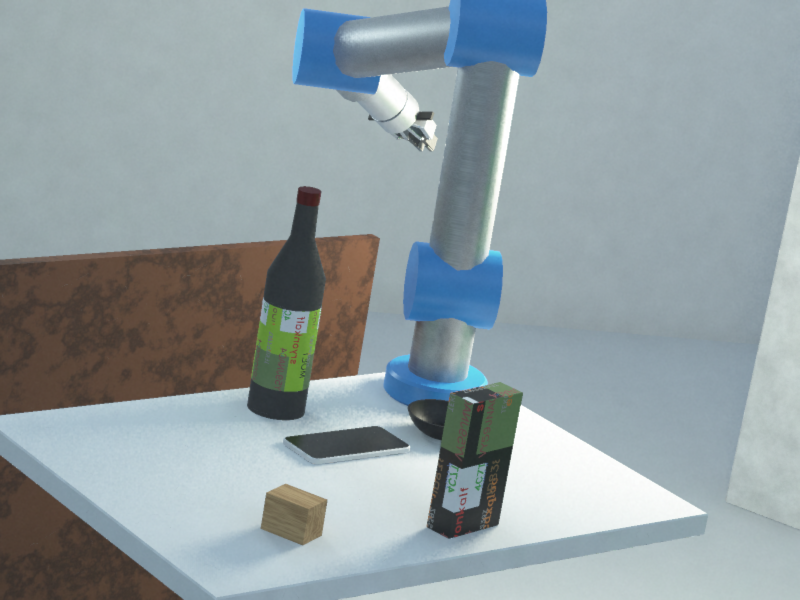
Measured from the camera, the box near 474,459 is 3.02 meters away.
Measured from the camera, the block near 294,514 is 2.95 meters away.
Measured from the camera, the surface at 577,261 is 6.08 meters away.
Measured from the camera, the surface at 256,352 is 3.31 meters away.
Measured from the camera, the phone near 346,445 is 3.25 meters away.
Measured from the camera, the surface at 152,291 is 3.53 meters away.
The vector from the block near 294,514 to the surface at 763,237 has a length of 3.38 meters.
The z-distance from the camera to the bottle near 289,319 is 3.27 meters.
